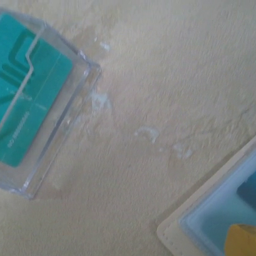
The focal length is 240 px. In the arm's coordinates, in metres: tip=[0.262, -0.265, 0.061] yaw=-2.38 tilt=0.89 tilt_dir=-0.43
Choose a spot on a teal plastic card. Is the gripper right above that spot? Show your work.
Teal plastic card: at (5, 94)
Spot straight below the gripper: (135, 237)
Offset right in the picture ~ -0.074 m
Offset up in the picture ~ 0.088 m
Picture right, in the arm's axes = (cos(yaw), sin(yaw)) = (cos(-2.38), sin(-2.38)) = (-0.724, -0.690)
Picture up, in the arm's axes = (-sin(yaw), cos(yaw)) = (0.690, -0.724)
Move = offset right * picture right + offset up * picture up = -0.074 * (-0.724, -0.690) + 0.088 * (0.690, -0.724) = (0.114, -0.013) m
Goal = tip + move = (0.262, -0.265) + (0.114, -0.013) = (0.376, -0.278) m
Length of the move = sqrt(0.114**2 + (-0.013)**2) = 0.115 m
Lined up (within 0.02 m)? 0.115 >= 0.02, so no
